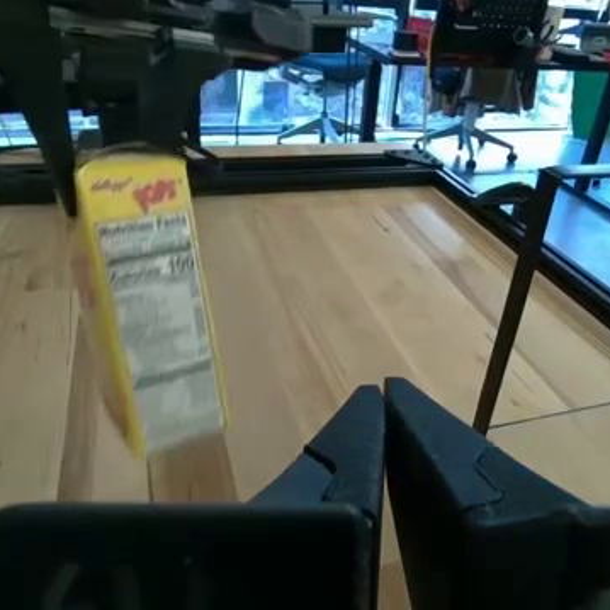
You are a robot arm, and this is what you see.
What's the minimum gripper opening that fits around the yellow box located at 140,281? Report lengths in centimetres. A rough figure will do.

5cm

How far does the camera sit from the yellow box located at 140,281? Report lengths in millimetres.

About 219mm.

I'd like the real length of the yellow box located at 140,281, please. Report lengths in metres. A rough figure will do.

0.12m or so.

